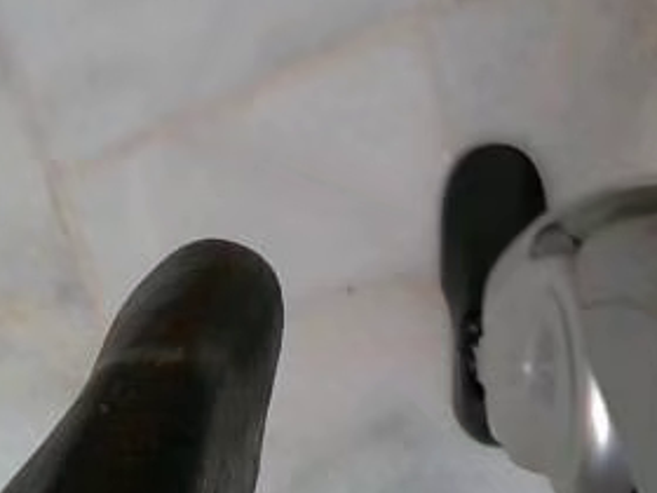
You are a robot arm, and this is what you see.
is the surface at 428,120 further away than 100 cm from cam no
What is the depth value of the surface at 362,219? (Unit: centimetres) 62.9 cm
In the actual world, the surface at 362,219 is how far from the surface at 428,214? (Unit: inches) 1.7 in
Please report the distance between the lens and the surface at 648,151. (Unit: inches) 24.1 in
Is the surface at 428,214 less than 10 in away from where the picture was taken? no
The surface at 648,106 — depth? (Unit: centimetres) 61.0 cm
